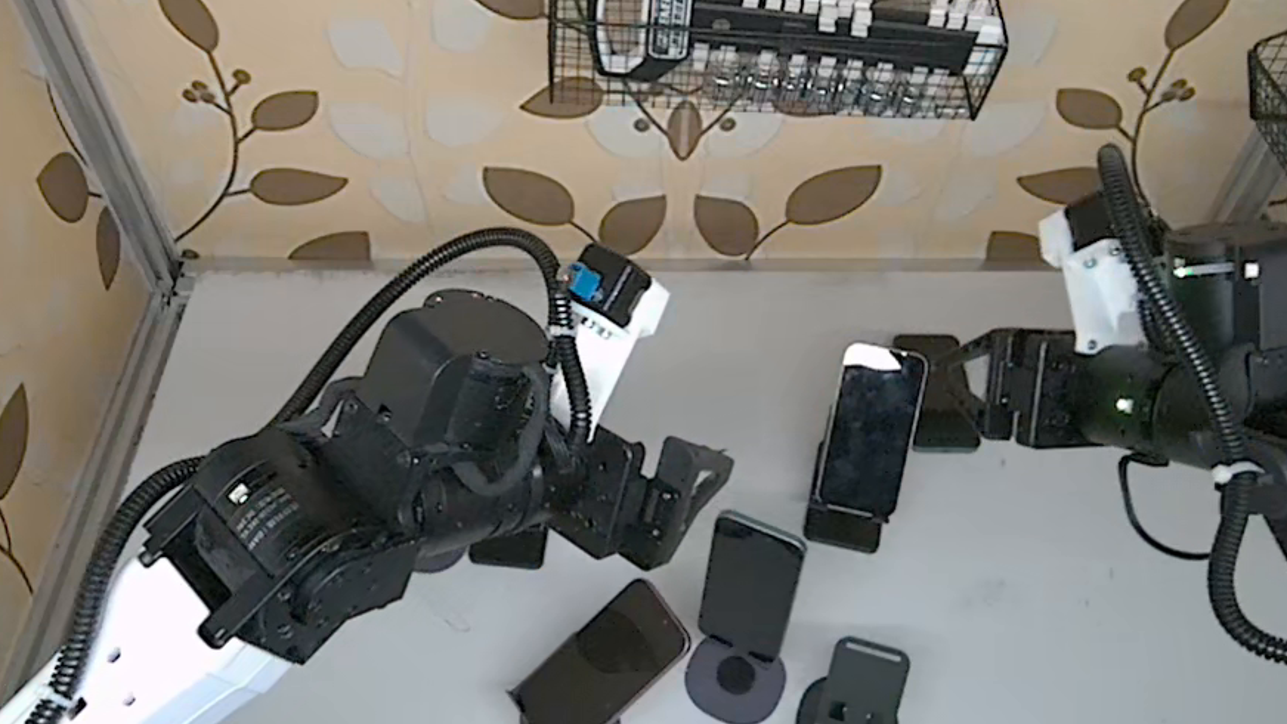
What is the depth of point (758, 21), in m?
0.85
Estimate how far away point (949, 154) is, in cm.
115.3
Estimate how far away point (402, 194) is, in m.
1.19
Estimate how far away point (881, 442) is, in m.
0.95
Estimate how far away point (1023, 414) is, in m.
0.61
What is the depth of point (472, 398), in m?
0.45
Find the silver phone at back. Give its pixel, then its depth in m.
(863, 469), 0.954 m
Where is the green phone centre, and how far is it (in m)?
(757, 568), 0.797 m
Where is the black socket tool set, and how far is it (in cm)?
(650, 18), 86.3 cm
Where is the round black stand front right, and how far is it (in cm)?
(832, 723), 84.5 cm
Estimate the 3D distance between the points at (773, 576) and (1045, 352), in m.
0.28
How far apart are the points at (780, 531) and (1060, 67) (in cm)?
59.2
